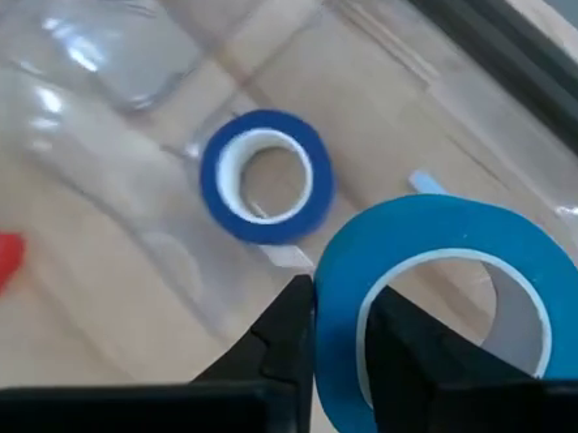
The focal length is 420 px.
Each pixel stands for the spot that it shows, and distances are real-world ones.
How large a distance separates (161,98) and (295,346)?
0.652 ft

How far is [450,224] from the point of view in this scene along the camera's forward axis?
8.8 cm

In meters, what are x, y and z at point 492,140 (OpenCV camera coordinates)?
(0.099, -0.037, 0.203)

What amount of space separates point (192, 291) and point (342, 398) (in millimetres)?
145

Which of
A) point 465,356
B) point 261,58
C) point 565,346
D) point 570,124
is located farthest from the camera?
point 261,58

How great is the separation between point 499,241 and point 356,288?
0.03 meters

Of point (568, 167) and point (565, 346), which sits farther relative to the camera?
point (568, 167)

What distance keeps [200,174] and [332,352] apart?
128mm

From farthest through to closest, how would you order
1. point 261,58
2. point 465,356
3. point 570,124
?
point 261,58
point 570,124
point 465,356

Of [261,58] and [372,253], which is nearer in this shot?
[372,253]

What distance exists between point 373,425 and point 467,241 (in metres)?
0.04

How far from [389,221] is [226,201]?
0.12 meters

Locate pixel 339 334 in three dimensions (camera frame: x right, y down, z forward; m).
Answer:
(0.011, 0.025, 0.090)

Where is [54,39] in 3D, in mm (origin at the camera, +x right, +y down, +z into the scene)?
(-135, -102, 247)

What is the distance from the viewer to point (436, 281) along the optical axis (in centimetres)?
20.2

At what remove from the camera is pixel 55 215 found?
0.24 metres

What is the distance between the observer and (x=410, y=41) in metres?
0.21

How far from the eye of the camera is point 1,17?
254 millimetres

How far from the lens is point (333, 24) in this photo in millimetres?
222

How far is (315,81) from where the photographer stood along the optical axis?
220 millimetres

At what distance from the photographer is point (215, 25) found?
0.23 m

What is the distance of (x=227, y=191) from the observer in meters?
0.20
